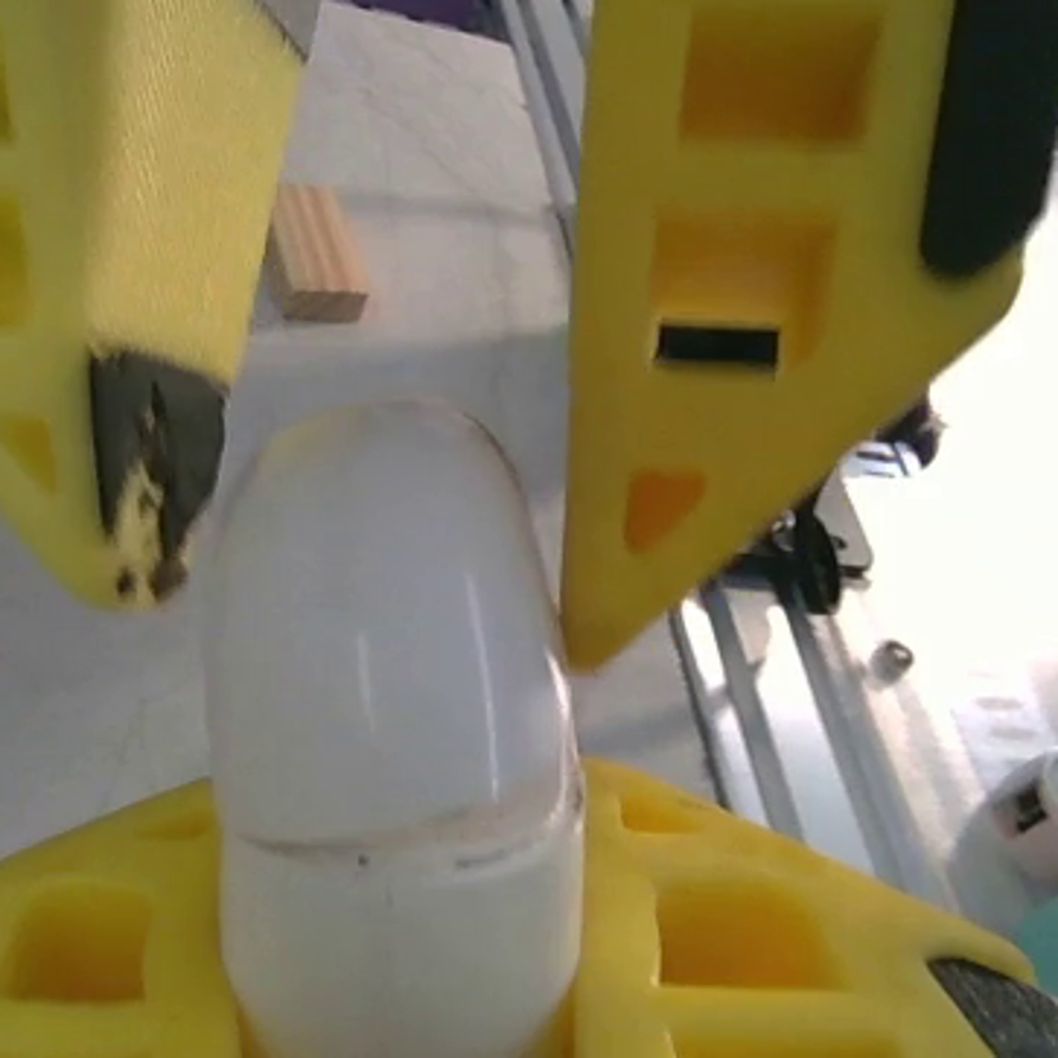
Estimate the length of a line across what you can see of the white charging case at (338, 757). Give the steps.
Physical span ≈ 2.0 cm
Edges: (210, 767), (576, 741)
Apparent span = sqrt((576 - 210)^2 + (767 - 741)^2) = 367 px
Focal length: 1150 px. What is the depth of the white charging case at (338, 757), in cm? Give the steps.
Depth = focal length * physical span / apparent span = 1150 * 2.0 / 367 = 6.3 cm
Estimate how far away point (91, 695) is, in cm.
28.8
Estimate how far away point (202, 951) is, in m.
0.062
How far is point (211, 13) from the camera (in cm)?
9.7
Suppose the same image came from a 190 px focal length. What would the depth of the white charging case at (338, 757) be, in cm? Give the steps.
Depth = focal length * physical span / apparent span = 190 * 2.0 / 367 = 1.0 cm
